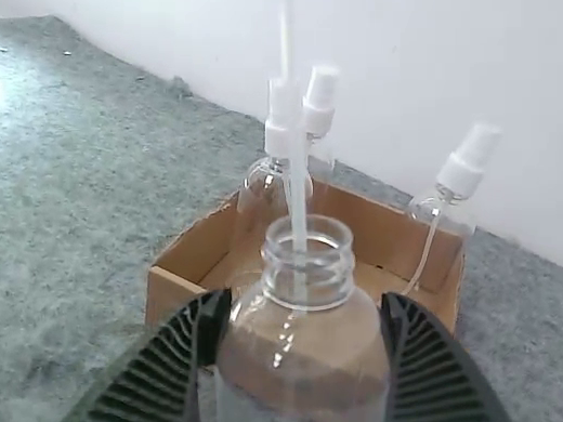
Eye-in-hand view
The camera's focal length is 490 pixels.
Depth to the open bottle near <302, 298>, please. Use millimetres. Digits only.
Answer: 120
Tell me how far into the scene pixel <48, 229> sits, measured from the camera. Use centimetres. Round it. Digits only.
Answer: 33
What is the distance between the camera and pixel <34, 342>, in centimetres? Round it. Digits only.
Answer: 26
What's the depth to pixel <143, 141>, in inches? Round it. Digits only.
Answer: 18
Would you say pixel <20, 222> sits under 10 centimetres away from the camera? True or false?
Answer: False
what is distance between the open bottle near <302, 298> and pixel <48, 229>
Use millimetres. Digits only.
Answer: 266
